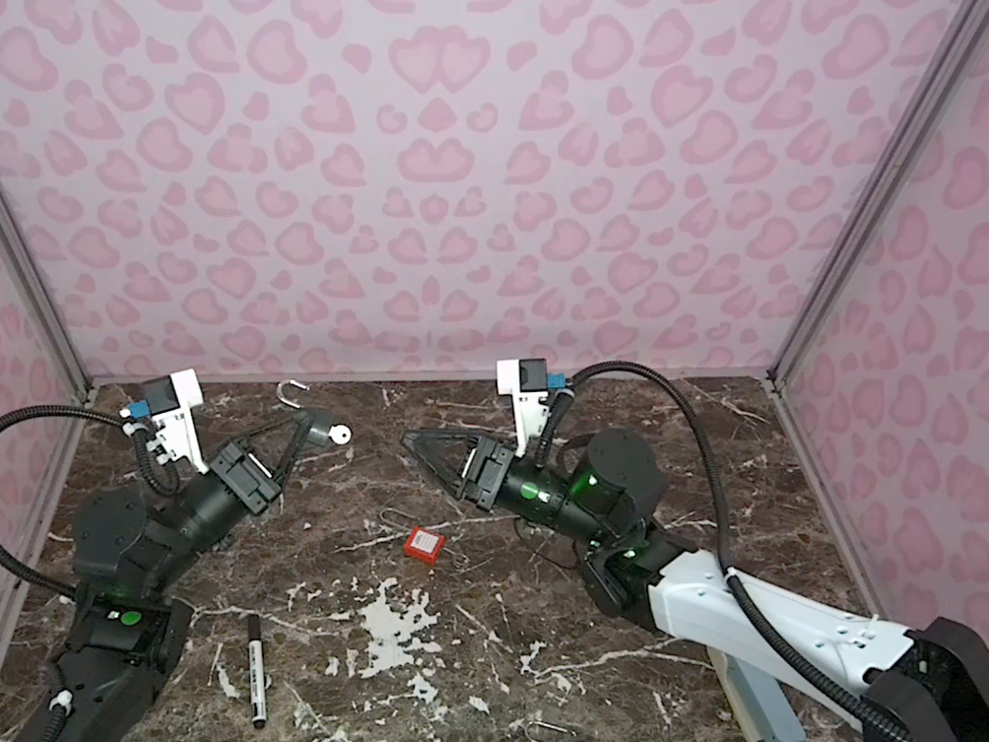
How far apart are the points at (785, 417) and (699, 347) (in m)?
0.178
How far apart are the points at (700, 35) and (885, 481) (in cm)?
64.8
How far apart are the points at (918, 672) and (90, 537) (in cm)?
57.3
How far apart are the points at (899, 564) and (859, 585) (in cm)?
6.3
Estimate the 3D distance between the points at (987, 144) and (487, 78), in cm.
58.1
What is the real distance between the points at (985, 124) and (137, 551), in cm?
102.7
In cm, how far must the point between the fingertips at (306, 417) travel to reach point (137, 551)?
20.2
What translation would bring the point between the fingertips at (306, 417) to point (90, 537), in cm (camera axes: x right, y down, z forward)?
-14.2, 9.2, -14.0
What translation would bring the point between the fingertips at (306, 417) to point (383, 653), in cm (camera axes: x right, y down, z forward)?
6.8, 28.8, 24.4
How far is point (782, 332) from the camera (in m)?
1.204
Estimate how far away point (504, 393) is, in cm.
68.3
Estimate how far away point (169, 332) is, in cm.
120.2
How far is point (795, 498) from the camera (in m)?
1.074
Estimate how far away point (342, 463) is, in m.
1.117
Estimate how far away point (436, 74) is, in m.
0.903
